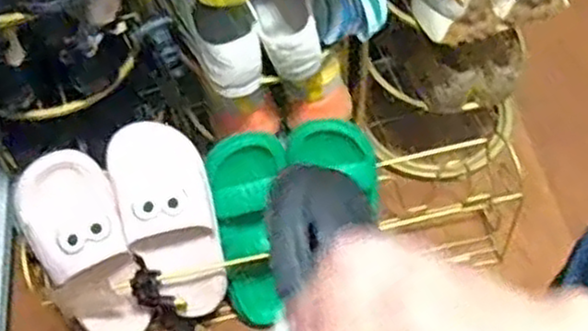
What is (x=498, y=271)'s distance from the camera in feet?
3.40

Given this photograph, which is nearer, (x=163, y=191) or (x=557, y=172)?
(x=163, y=191)

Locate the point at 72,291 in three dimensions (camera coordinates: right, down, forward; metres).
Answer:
(-0.270, 0.154, 0.896)

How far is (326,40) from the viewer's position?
864mm

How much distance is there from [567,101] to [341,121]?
1.503 ft

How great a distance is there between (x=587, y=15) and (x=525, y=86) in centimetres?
16.5

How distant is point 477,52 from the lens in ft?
3.11

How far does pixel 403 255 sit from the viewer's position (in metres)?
0.40

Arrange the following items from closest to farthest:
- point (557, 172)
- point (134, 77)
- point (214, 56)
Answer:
point (214, 56), point (134, 77), point (557, 172)

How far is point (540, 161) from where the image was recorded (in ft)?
3.85

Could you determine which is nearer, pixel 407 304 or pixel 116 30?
pixel 407 304

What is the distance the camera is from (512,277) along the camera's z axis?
104.2 centimetres

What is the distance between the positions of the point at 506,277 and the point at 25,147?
2.269ft

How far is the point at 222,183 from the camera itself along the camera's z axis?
908mm

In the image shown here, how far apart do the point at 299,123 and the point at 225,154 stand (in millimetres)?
116

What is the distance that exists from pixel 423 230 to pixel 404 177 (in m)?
0.09

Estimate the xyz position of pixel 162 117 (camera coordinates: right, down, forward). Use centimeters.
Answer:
(-17.8, -6.5, 99.7)

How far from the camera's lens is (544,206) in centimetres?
109.0

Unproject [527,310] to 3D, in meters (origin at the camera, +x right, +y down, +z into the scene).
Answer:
(0.119, 0.074, 0.369)

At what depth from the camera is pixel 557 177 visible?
1.16m

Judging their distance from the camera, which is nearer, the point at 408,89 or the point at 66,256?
the point at 66,256

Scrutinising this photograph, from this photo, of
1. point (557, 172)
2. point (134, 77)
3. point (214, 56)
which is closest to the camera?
point (214, 56)

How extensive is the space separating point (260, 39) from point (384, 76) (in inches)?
10.88
